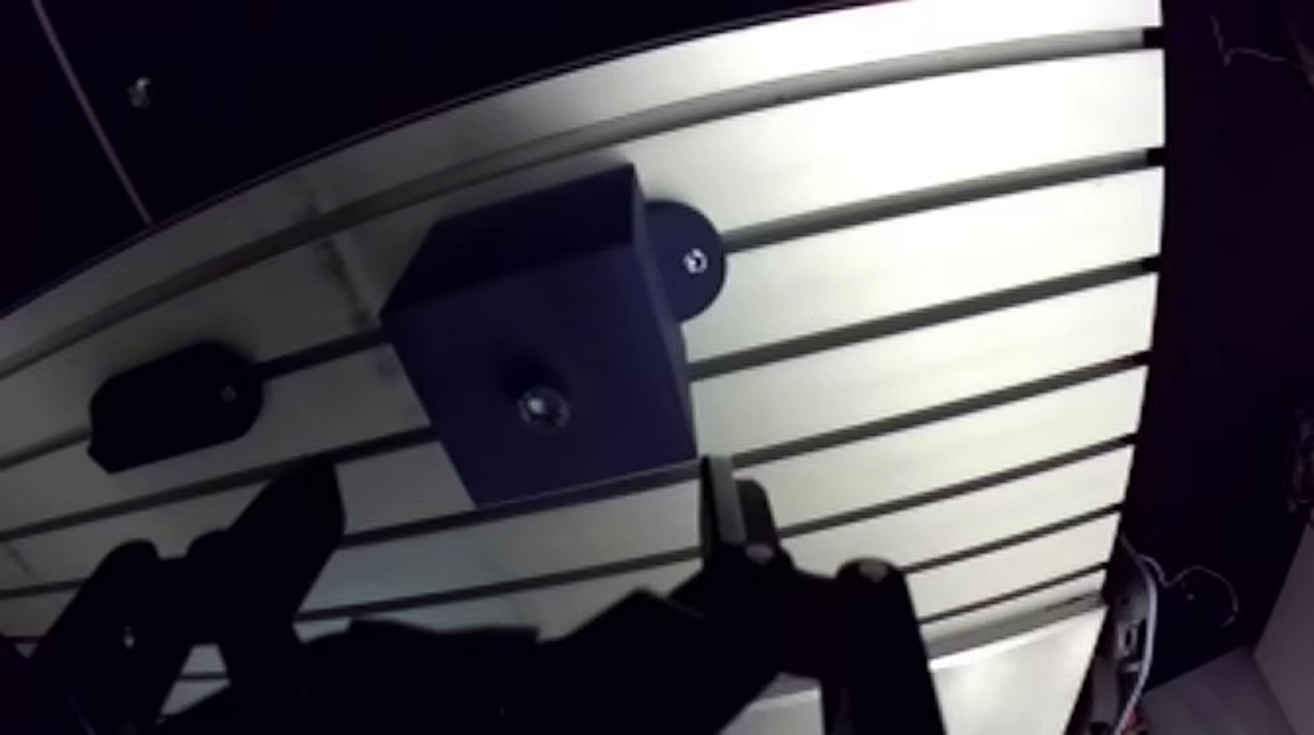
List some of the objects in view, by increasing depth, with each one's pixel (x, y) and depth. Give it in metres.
- dark blue box: [538, 337], 0.204 m
- black plastic bracket: [196, 397], 0.280 m

